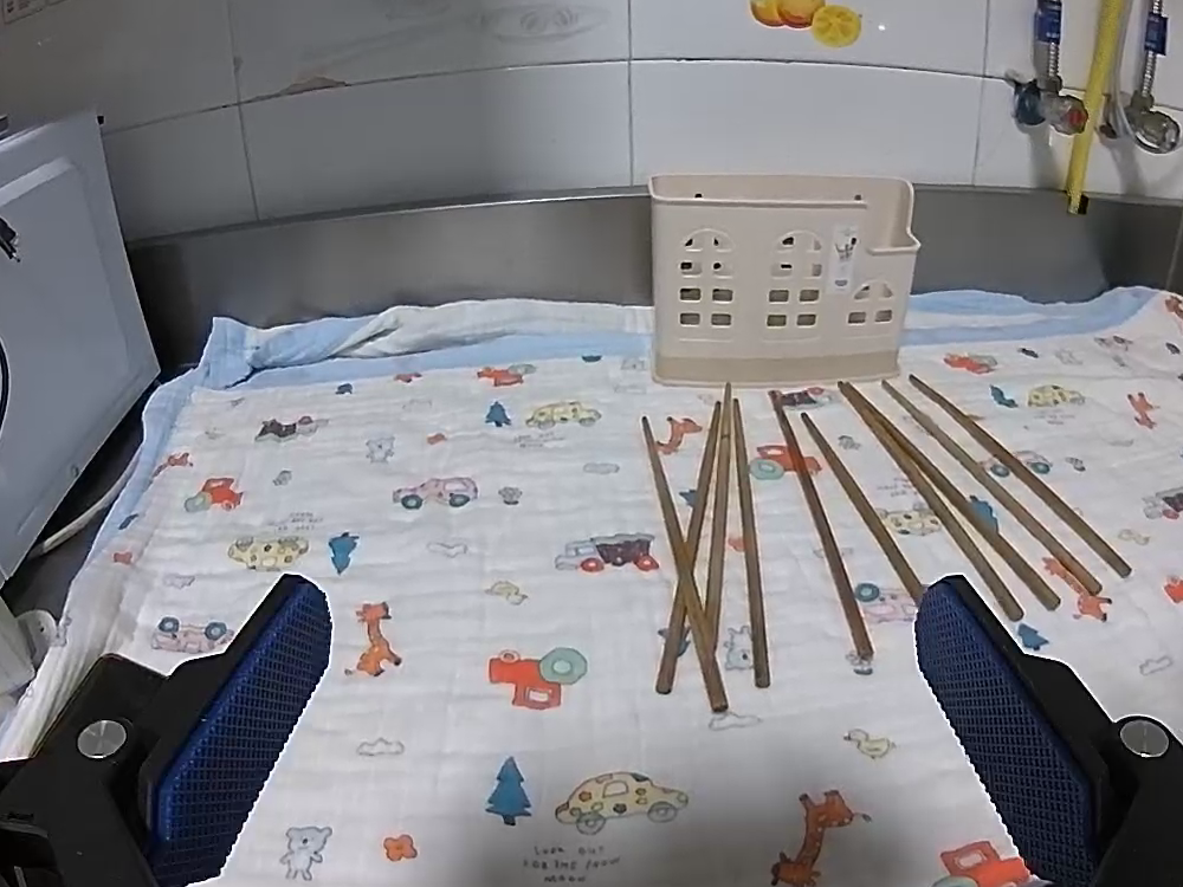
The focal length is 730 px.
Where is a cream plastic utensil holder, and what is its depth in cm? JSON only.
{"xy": [782, 276], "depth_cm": 49.2}
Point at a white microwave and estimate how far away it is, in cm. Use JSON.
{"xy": [59, 303], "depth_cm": 40.2}
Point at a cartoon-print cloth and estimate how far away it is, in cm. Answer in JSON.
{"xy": [486, 768], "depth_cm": 27.0}
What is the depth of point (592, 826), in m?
0.247
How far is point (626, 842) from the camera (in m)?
0.240
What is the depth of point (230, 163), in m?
0.548
